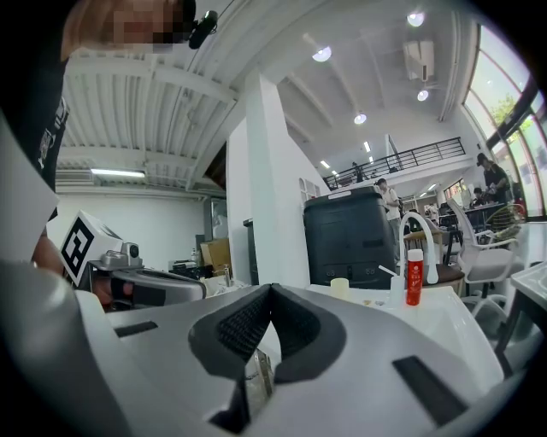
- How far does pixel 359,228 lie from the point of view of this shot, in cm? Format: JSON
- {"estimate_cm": 65.6}
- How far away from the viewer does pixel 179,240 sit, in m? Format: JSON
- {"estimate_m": 3.110}
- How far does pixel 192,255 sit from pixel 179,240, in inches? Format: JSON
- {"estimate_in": 76.1}
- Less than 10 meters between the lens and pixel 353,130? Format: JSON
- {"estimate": true}
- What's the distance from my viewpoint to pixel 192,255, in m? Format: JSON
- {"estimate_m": 1.763}
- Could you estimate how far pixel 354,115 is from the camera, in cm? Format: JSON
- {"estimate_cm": 373.1}
